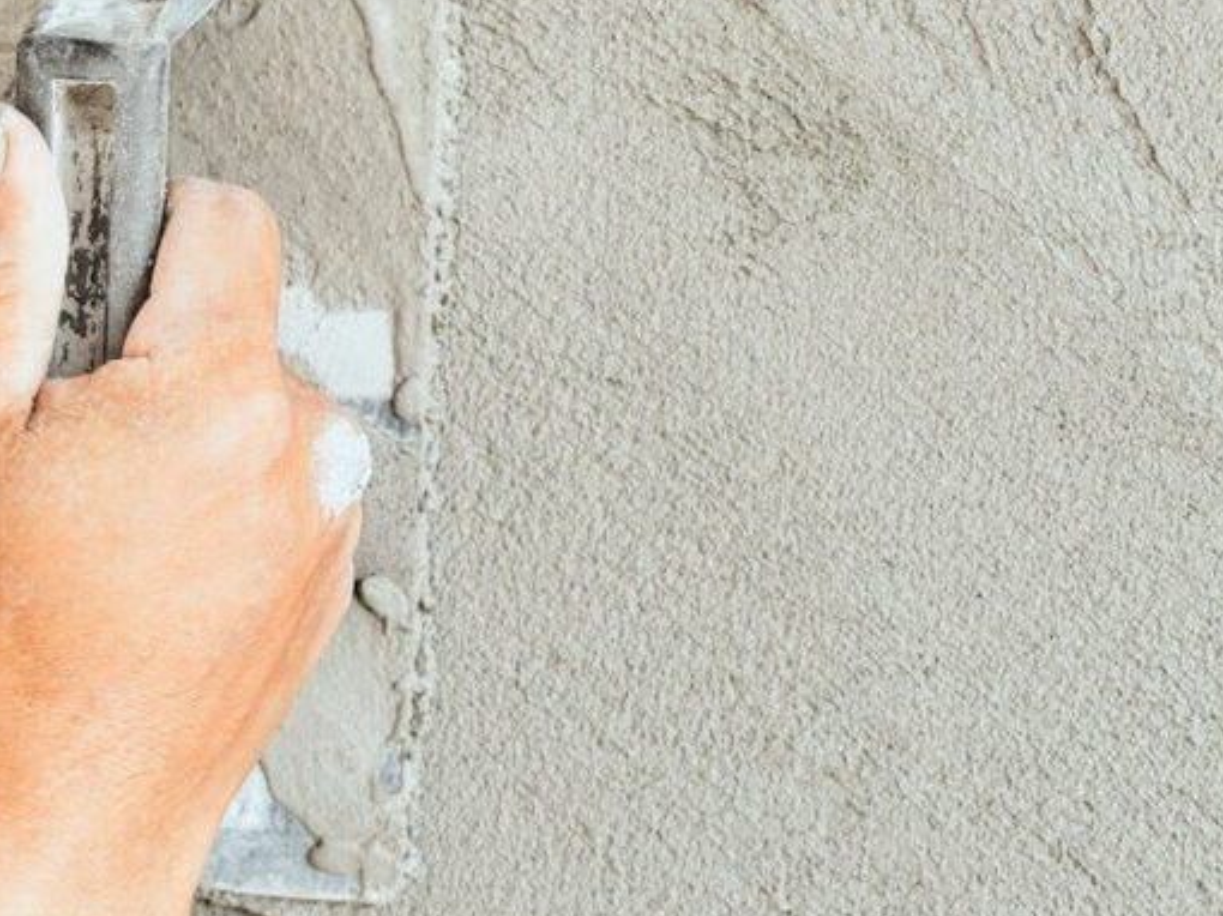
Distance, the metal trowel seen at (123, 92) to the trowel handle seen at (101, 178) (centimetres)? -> 1.7 centimeters
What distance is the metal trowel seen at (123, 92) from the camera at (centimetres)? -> 50.0 centimeters
